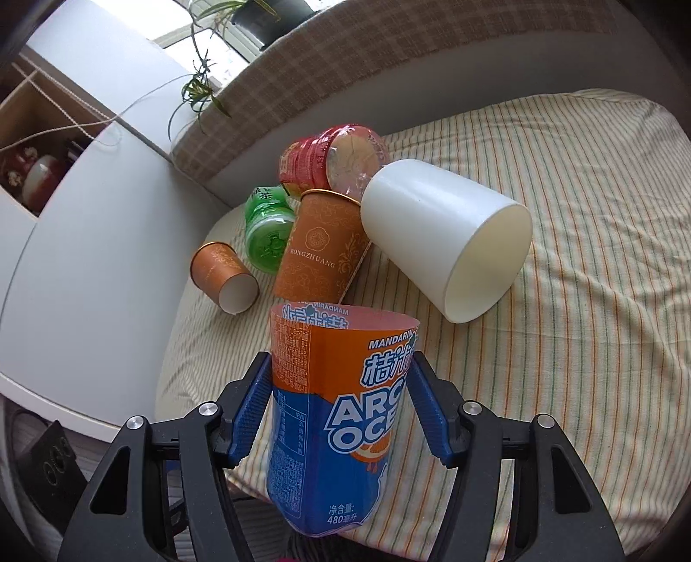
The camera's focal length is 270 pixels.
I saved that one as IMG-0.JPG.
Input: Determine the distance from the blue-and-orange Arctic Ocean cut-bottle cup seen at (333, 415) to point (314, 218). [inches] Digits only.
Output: 5
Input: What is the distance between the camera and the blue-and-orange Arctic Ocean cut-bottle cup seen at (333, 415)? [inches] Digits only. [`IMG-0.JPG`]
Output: 3
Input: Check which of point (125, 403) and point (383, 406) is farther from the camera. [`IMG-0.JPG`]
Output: point (125, 403)
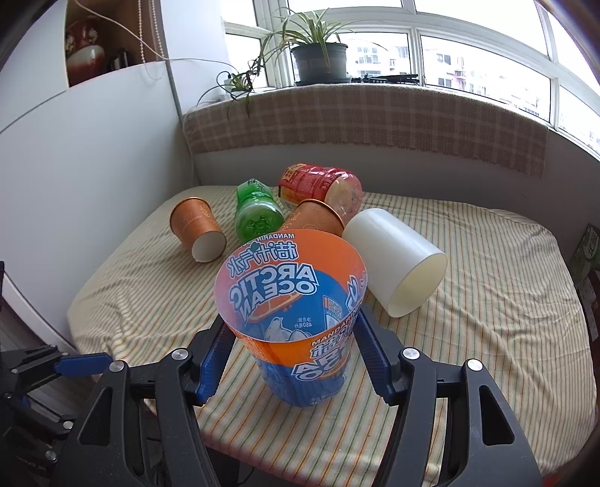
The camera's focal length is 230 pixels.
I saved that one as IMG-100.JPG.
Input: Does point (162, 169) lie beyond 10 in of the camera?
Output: Yes.
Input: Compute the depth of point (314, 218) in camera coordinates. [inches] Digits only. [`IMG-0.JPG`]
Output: 7
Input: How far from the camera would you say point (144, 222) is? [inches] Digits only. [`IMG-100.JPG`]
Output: 17
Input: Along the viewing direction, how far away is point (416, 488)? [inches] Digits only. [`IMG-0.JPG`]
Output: 5
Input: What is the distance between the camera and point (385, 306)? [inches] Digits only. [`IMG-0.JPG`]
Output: 8
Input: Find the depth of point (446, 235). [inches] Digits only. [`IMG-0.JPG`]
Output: 4
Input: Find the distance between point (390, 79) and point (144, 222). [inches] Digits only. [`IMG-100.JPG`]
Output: 33
